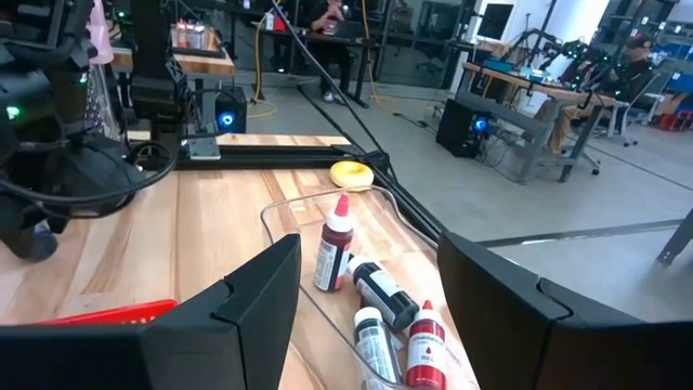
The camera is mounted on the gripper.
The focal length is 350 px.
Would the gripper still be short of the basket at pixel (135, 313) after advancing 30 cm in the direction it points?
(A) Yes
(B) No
B
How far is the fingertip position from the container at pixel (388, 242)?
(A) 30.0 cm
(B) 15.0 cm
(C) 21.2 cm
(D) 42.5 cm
D
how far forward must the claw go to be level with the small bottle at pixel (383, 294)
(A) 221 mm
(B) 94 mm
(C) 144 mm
A
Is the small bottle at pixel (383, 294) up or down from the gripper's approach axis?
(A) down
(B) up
A
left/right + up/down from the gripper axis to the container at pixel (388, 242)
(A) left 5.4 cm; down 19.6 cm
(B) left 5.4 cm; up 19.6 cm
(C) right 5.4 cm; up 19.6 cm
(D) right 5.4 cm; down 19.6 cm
D
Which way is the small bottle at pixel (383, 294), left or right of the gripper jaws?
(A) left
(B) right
B
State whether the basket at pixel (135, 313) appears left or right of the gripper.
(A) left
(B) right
A
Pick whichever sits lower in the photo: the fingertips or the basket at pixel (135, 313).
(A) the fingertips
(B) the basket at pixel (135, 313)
B
